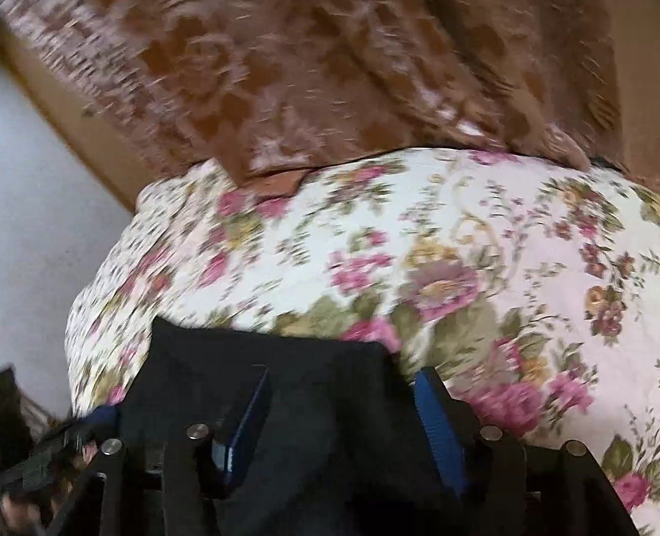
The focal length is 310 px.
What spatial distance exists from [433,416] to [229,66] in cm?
40.7

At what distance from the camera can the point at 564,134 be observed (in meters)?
0.208

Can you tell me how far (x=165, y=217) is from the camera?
24.51 inches

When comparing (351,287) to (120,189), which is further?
(120,189)

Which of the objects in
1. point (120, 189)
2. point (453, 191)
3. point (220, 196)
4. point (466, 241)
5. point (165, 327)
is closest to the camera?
point (466, 241)

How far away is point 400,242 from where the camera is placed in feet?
0.854

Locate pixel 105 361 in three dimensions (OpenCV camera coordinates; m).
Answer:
(-0.373, 0.145, 0.390)

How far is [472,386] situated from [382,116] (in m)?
0.302

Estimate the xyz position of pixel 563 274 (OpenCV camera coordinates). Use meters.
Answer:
(0.163, 0.002, 0.170)

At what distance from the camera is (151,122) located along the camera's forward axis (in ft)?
1.730

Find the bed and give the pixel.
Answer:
(568,292)

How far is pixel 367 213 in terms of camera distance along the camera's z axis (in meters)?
0.301

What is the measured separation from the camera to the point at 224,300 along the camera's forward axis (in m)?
0.323

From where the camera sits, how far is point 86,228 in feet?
4.093

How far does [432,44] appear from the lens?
0.722 ft

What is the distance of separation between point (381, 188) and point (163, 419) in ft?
1.064

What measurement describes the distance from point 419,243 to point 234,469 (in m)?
0.223

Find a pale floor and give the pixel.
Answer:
(11,223)

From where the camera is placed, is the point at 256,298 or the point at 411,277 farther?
the point at 256,298
